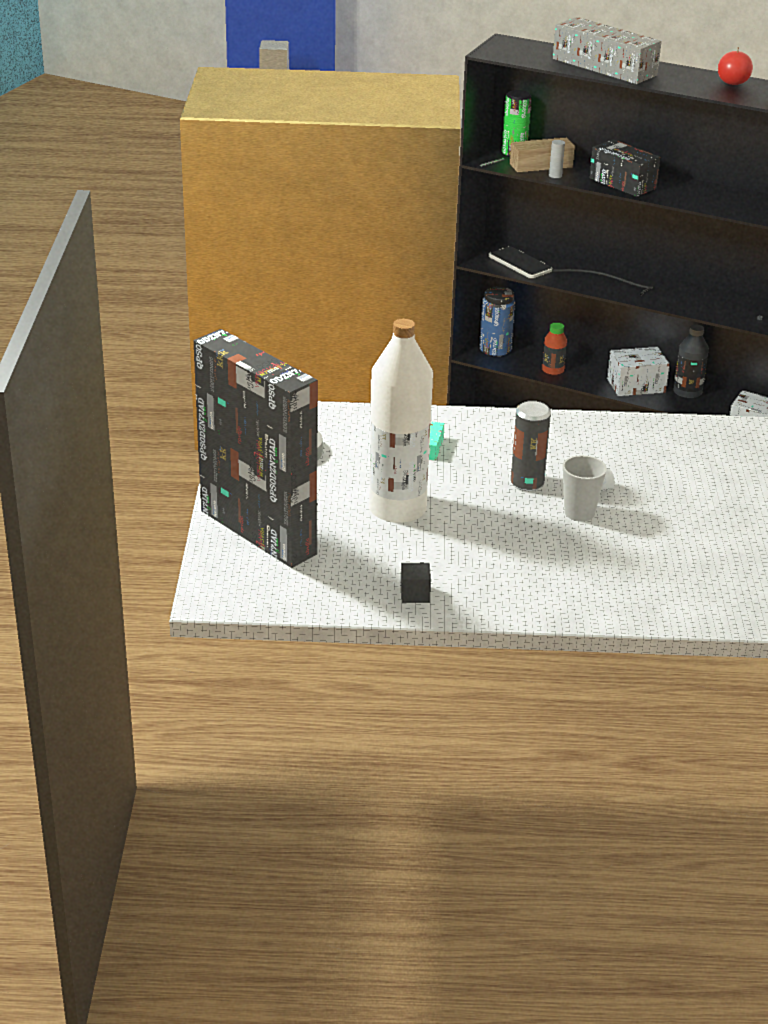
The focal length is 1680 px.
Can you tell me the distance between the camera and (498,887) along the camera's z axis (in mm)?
3123

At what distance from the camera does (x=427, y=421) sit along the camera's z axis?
2.439 m

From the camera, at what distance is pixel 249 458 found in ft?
7.787

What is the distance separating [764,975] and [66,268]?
171.3cm

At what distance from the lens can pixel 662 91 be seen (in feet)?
10.788

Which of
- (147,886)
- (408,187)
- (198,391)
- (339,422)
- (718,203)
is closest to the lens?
(198,391)

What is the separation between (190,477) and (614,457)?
1799mm

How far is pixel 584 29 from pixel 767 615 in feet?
4.984

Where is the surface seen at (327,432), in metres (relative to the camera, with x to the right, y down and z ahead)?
(-0.092, -0.129, 2.721)

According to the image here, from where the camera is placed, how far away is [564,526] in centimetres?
251.3

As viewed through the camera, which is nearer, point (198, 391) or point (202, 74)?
point (198, 391)

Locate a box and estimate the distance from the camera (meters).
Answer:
(257, 446), 2.348 meters

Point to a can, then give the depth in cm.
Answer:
(530, 445), 254.0 cm

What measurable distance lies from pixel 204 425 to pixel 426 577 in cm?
39.6

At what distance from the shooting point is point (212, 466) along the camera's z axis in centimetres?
245.0

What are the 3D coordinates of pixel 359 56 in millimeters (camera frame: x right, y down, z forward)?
(-88, -1643, 6051)

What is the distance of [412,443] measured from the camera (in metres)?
2.437

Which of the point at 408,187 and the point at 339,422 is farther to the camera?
the point at 408,187

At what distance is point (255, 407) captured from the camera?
7.593 ft
